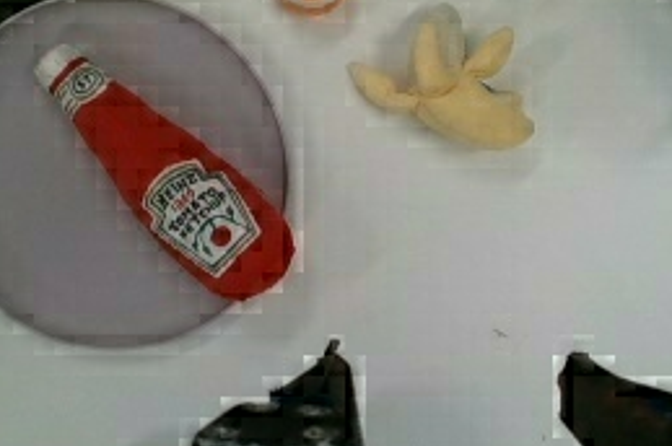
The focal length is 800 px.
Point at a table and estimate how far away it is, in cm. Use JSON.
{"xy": [548, 239], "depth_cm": 58.2}
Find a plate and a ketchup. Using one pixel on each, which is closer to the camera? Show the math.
Plate: pixel (14, 252), depth ≈ 55.4 cm
Ketchup: pixel (164, 177), depth ≈ 50.1 cm
Depths: 50.1 < 55.4
Closer: ketchup
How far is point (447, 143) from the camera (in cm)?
57.8
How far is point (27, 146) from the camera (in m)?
0.555
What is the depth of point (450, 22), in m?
0.573
